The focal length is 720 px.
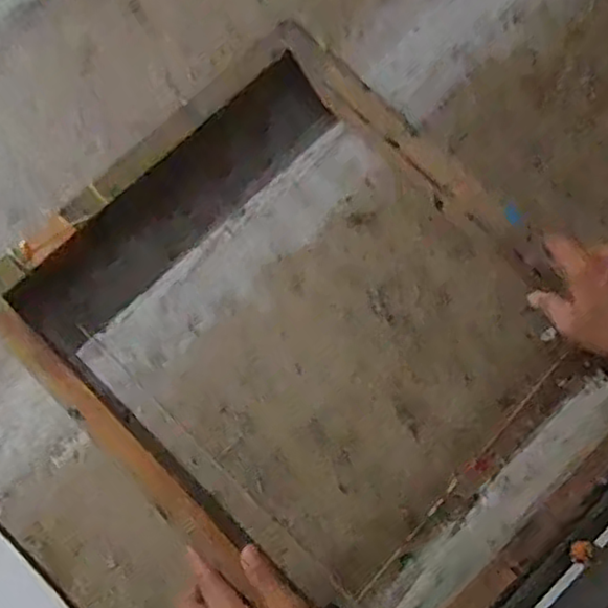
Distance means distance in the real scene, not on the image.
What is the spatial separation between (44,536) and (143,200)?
0.316 metres

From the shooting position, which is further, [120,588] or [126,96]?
[126,96]

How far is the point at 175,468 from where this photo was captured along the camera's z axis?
2.085 ft

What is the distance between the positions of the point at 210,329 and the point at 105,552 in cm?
21.9

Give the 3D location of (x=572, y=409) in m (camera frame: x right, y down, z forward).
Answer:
(0.238, 0.094, 0.627)

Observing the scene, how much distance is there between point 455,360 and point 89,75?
1.491ft

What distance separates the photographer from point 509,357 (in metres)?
0.646

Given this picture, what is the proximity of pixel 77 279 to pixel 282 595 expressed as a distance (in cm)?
33.5

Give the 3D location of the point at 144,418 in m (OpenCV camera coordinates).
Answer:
(-0.144, 0.104, 0.651)

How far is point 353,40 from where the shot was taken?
29.82 inches

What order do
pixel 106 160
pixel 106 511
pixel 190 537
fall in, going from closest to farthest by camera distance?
pixel 190 537
pixel 106 511
pixel 106 160

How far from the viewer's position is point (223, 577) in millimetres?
559

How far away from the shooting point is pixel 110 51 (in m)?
0.747

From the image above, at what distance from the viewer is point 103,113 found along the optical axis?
0.728 m

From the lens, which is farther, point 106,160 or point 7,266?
point 106,160

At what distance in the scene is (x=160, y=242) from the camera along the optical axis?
701 millimetres

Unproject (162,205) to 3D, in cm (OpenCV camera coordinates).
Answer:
(-13.4, -9.2, 69.9)

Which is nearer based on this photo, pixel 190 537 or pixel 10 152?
pixel 190 537

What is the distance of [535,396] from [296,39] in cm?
39.5

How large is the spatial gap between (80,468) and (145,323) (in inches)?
5.66

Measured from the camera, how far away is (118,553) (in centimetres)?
62.3

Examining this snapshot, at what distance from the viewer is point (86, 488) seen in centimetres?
64.2

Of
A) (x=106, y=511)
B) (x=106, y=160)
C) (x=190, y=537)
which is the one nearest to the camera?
(x=190, y=537)
